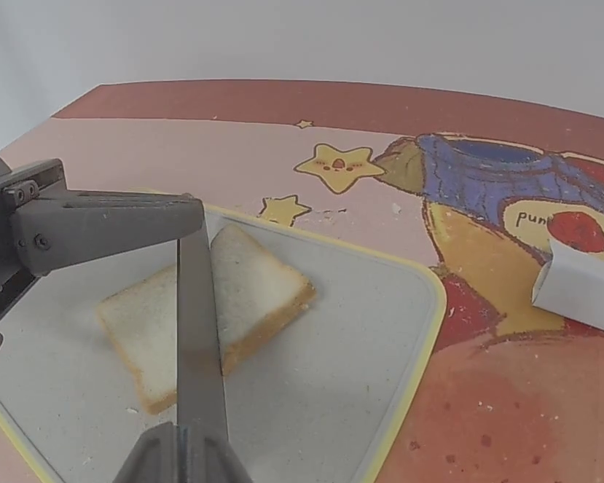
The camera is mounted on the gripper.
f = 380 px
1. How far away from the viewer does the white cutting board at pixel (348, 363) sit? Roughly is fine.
approximately 17 centimeters
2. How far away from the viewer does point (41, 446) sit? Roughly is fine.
approximately 14 centimeters
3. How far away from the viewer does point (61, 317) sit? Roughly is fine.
approximately 20 centimeters
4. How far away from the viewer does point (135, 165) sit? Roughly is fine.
approximately 33 centimeters
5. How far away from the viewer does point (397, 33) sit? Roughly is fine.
approximately 36 centimeters
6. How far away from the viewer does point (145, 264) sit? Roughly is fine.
approximately 23 centimeters
